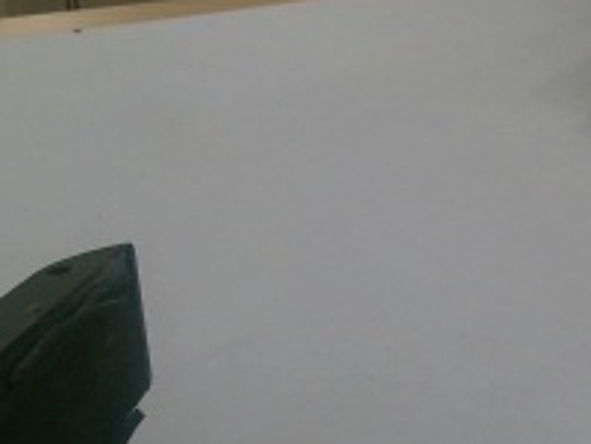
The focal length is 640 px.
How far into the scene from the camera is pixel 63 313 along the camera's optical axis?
0.07m

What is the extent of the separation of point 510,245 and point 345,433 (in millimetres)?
104

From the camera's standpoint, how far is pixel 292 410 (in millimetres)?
163

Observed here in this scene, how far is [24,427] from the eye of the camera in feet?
0.21

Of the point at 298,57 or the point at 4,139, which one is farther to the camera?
the point at 298,57

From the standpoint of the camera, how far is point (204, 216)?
23.7 cm

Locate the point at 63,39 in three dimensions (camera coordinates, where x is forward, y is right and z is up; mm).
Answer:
(390, -130, 103)

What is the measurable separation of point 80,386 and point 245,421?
9.0cm

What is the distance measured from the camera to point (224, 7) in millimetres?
502

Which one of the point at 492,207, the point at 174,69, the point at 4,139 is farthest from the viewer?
the point at 174,69

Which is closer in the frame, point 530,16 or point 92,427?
point 92,427

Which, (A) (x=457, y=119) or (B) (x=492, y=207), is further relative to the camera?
(A) (x=457, y=119)

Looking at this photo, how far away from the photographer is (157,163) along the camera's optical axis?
26.9cm

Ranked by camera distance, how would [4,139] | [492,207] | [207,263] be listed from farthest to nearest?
1. [4,139]
2. [492,207]
3. [207,263]

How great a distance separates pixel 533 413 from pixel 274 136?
0.17 m

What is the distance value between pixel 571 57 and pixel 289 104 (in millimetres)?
203

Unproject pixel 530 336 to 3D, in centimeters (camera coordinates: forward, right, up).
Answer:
(18.4, 7.1, -3.5)

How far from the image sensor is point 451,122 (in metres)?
0.31

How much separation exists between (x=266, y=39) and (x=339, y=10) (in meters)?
0.09

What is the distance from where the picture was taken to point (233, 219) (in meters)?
0.24

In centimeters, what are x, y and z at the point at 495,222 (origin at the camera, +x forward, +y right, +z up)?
(23.6, 7.6, 0.0)

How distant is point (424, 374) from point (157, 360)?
2.88 inches

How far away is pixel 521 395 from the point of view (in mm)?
165
